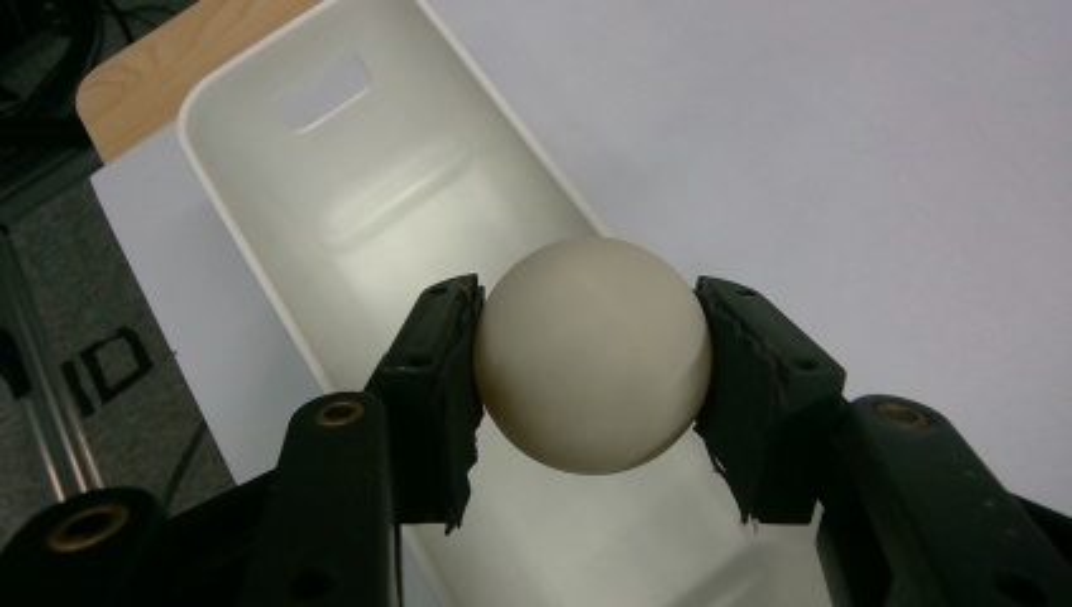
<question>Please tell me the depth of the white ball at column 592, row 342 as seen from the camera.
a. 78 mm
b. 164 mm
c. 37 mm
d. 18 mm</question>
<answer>a. 78 mm</answer>
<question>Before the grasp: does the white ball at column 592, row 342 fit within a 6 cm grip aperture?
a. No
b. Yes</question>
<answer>b. Yes</answer>
